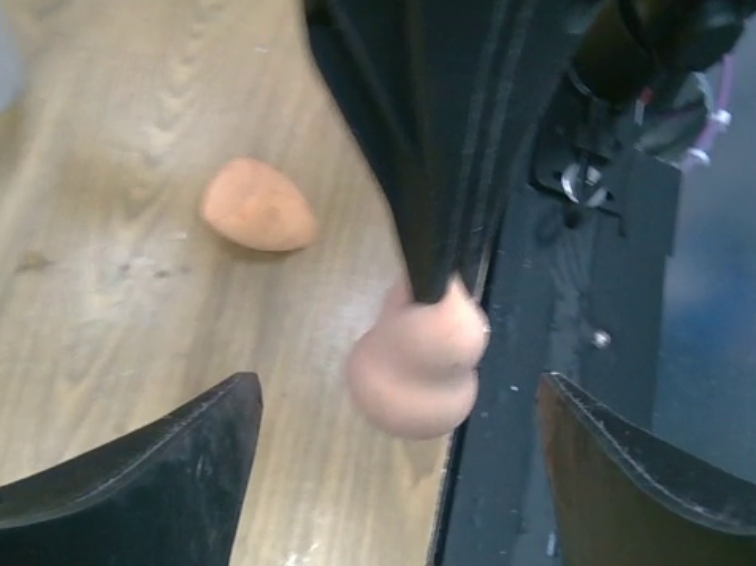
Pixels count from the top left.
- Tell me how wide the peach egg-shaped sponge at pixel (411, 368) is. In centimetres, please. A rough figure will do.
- 3 cm
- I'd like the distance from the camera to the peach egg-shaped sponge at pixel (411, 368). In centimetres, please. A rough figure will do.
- 16 cm
